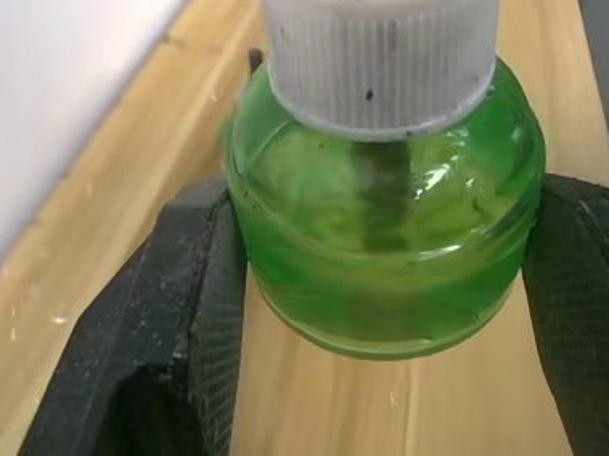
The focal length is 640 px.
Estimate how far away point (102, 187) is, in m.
0.34
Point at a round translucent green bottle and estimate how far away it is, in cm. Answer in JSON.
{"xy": [388, 244], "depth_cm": 7.3}
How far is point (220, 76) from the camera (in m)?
0.41
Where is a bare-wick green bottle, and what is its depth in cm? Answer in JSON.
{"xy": [384, 140], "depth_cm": 6.9}
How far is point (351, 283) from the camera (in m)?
0.08
